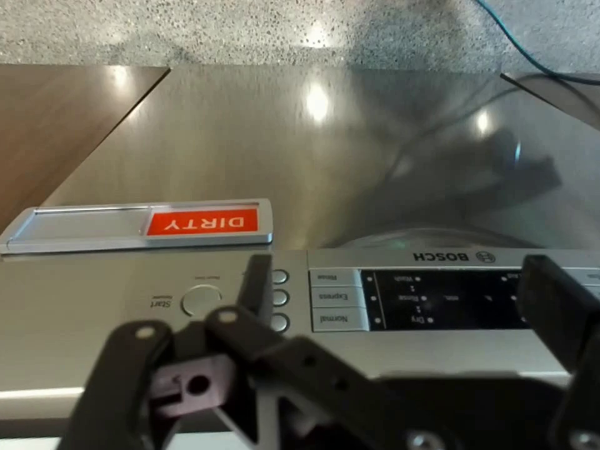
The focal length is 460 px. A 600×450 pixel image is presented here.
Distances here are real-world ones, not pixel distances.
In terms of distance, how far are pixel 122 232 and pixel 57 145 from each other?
24.8cm

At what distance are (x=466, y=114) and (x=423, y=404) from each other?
0.613 meters

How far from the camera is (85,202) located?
1.199 feet

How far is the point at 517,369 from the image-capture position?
8.77 inches

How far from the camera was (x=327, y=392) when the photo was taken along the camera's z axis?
0.271 ft

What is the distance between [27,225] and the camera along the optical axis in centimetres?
31.8

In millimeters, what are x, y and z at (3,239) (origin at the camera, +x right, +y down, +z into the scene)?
(-190, 9, 298)

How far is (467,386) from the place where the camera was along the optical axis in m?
0.093

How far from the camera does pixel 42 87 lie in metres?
0.693

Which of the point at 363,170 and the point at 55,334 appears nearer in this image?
the point at 55,334

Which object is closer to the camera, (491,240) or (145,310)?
(145,310)

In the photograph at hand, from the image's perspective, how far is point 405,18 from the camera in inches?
34.79

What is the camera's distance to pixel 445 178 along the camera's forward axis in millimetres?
430

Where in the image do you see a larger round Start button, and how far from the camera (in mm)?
(201, 301), 251 mm

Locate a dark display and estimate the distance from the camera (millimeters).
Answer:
(449, 300), 255 millimeters

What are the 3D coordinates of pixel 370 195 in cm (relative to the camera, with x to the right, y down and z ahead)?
(6.1, -2.5, 39.1)

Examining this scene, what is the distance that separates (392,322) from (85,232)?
0.210 m

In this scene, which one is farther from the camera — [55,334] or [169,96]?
[169,96]

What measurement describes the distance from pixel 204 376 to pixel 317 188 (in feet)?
0.975
